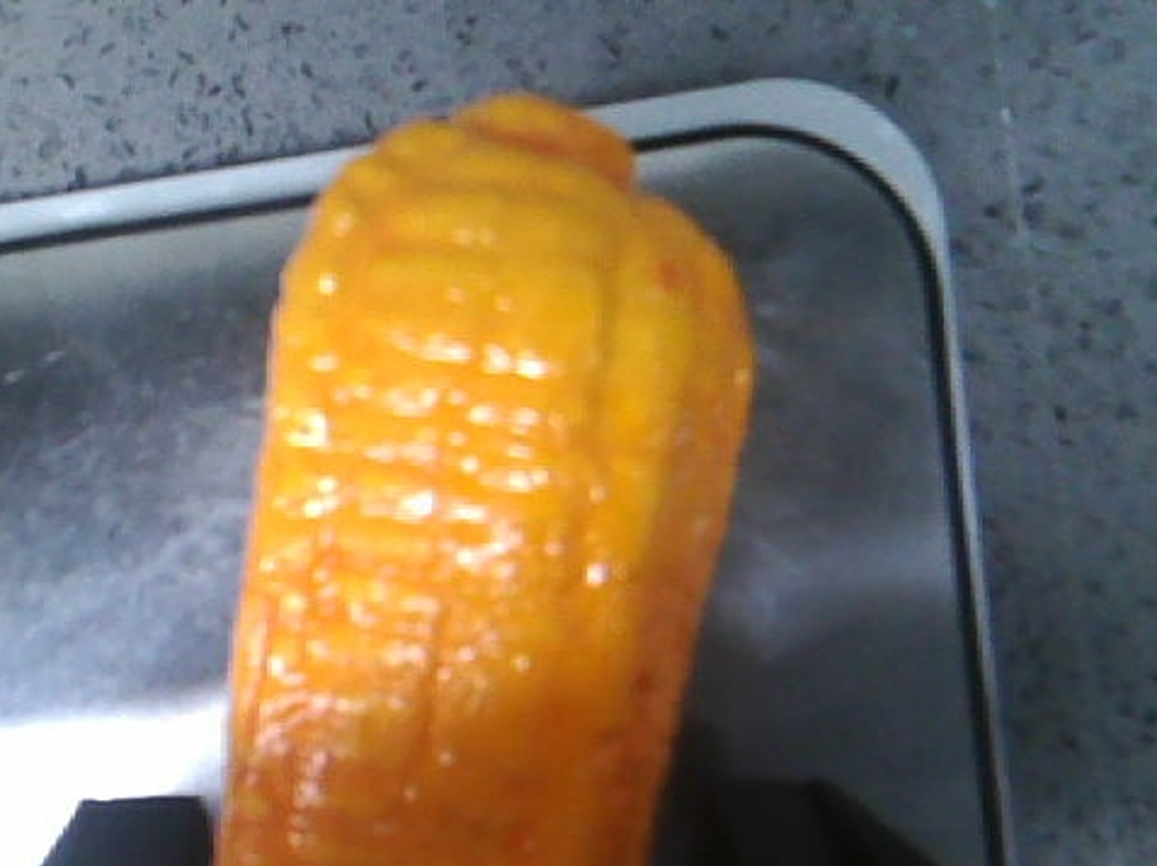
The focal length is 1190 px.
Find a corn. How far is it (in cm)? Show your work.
Location: (479, 607)
Edge pixels: (239, 614), (686, 670)
Size in the image = sqrt((686 - 239)**2 + (670 - 614)**2) = 450 px
Physical size ~ 3.6 cm
Depth = focal length * physical size / size in the image = 1190 * 3.6 / 450 = 9.5 cm
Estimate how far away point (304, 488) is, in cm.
9.3
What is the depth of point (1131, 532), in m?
0.16
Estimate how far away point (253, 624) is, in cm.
9.3
